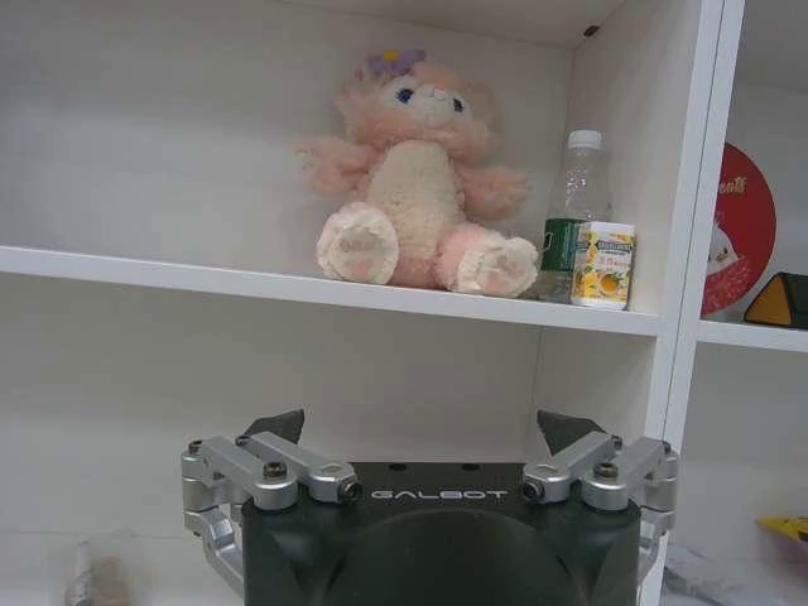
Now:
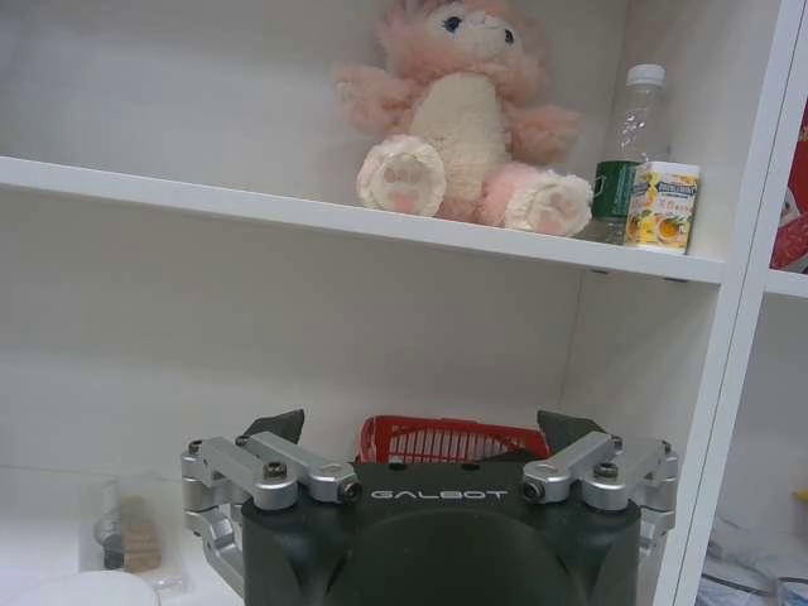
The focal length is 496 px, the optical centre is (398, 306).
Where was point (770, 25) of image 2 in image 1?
[683, 104]
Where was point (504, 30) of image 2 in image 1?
[453, 101]
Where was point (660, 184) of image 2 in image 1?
[600, 243]
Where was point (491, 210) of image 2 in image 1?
[445, 268]
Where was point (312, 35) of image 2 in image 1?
[276, 103]
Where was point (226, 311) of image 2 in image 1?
[198, 366]
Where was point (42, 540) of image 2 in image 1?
out of view
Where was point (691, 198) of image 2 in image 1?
[628, 255]
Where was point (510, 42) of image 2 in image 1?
[459, 110]
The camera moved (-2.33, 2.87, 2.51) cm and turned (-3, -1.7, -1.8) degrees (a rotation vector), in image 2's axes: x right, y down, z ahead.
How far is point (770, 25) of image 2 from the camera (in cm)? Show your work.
Match in image 1: (683, 104)
Lens distortion: small
Corrected for the turn = (683, 104) rotated by (3, 1.7, 1.8) degrees = (717, 79)
Shift in y = 79 - 25 = 54 px
Pixels from centre = 79 - 306 = -227 px
Depth = (focal length * move down - pixels from centre * move ahead) / shift = (496 * 2.87 - (-227) * 2.51) / 54 = (1423.52 - (-569.77)) / 54 = 1993.29 / 54 = 36.9 cm
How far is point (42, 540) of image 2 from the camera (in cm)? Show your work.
Match in image 1: out of view, so can't triangulate
Depth by eye ~ 47.3 cm
